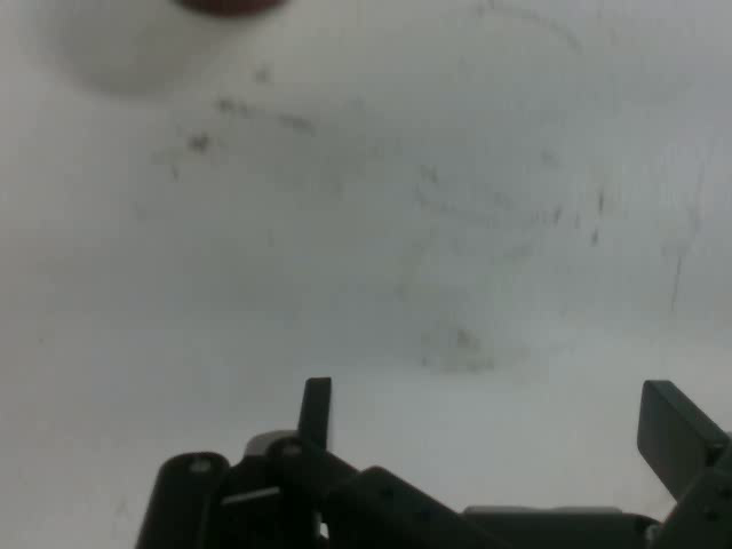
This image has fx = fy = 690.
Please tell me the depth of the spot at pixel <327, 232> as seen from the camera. approximately 321 millimetres
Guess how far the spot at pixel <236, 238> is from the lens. approximately 321 millimetres
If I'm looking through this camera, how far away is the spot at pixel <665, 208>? approximately 321 millimetres
